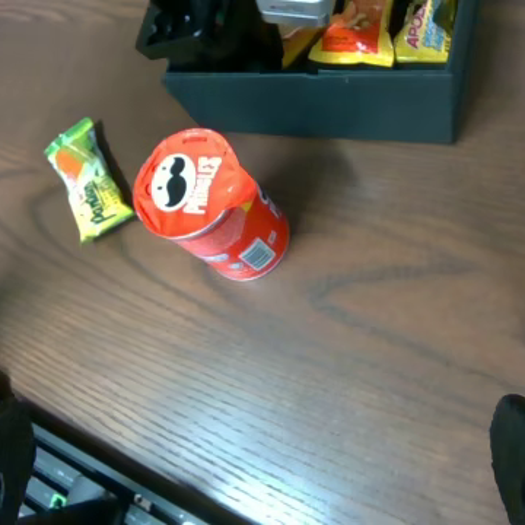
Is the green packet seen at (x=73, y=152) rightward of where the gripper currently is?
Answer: no
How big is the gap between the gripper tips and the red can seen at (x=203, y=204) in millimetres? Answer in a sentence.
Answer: The gap from the gripper tips to the red can seen at (x=203, y=204) is around 191 millimeters.
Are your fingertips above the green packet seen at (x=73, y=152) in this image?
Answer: No.
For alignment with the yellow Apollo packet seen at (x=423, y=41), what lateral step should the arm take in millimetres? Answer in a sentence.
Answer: For the fingers to line up with the yellow Apollo packet seen at (x=423, y=41), the hand should shift 116 millimeters to the right.
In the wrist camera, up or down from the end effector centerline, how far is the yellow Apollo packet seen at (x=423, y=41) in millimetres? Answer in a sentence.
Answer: In the wrist view, the vertical jog that puts the tool tip in line with the yellow Apollo packet seen at (x=423, y=41) is 74 millimeters up.
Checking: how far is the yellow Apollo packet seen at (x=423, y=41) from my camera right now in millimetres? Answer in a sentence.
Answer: The estimated depth of the yellow Apollo packet seen at (x=423, y=41) from the camera is 329 millimeters.
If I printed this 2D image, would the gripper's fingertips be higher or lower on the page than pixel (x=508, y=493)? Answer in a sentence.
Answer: The gripper's fingertips are higher in the 2D image.
